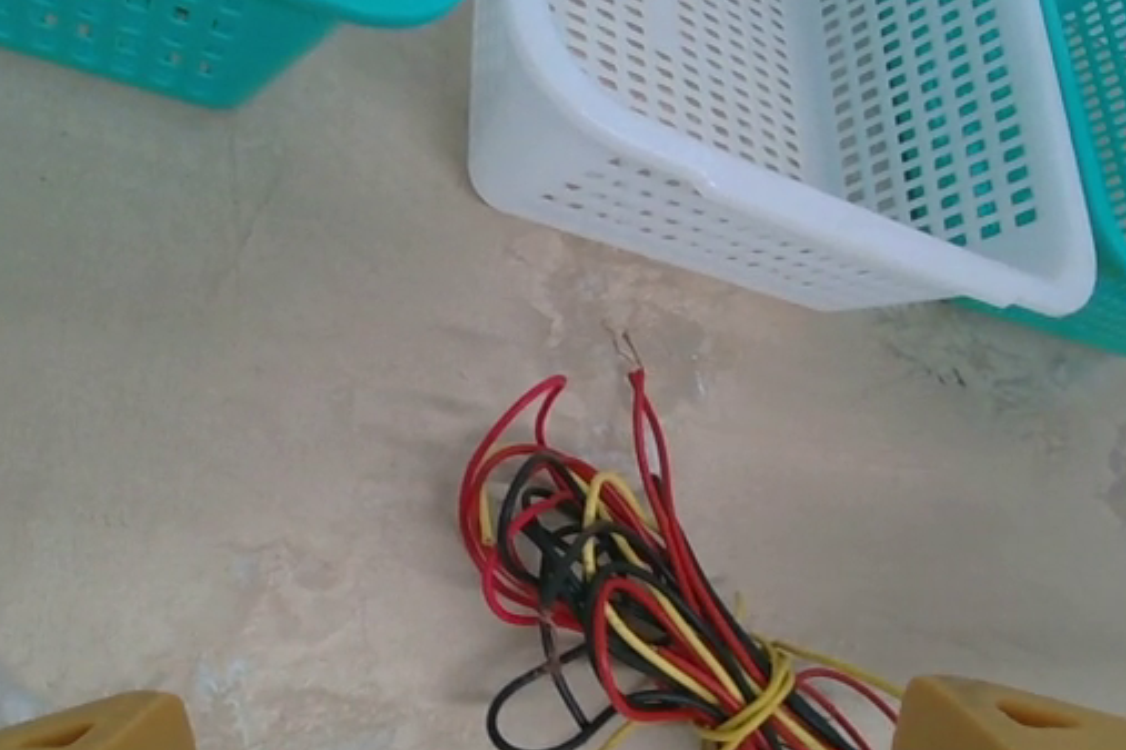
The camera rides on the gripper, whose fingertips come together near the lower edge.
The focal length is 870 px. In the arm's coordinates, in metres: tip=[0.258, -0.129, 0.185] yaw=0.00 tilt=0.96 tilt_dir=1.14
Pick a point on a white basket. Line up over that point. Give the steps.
White basket: at (560, 123)
Spot straight below the gripper: (204, 734)
Gap right in the picture: about 0.051 m
Gap up in the picture: about 0.155 m
Picture right, in the arm's axes = (cos(yaw), sin(yaw)) = (cos(0.00), sin(0.00)) = (1.000, 0.000)
Picture up, in the arm's axes = (-sin(yaw), cos(yaw)) = (0.000, 1.000)
Move = gap right * picture right + gap up * picture up = 0.051 * (1.000, 0.000) + 0.155 * (0.000, 1.000) = (0.051, 0.155) m
Goal = tip + move = (0.258, -0.129) + (0.051, 0.155) = (0.309, 0.026) m
Distance to move = sqrt(0.051^2 + 0.155^2) = 0.163 m
Lined up before moving (within 0.02 m)? 0.163 >= 0.02, so no
